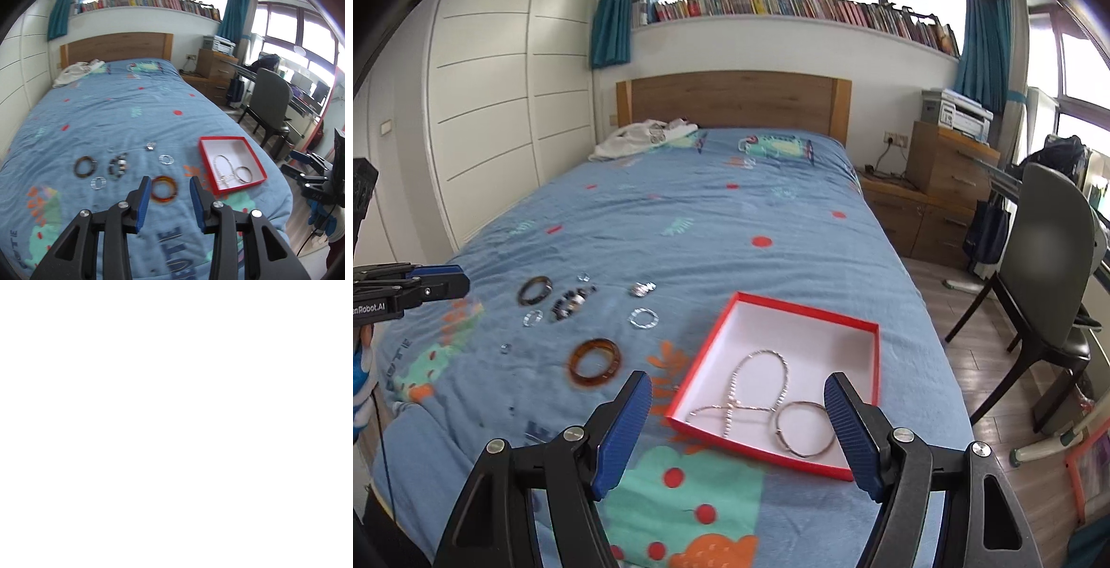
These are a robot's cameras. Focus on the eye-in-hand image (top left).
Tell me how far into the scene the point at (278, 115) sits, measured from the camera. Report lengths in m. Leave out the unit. 0.783
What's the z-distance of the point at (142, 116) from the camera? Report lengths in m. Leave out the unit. 0.576
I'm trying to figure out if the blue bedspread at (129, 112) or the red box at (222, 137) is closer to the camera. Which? red box
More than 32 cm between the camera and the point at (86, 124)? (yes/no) yes
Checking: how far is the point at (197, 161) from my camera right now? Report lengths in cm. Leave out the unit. 42.0
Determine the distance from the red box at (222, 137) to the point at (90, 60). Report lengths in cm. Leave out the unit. 170.4
